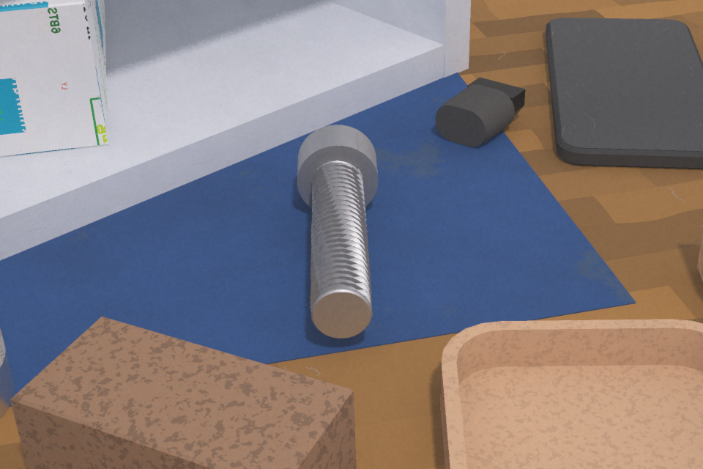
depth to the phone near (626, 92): 49 cm.
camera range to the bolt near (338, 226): 37 cm.
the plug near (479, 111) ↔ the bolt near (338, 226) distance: 12 cm.
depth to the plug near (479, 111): 46 cm.
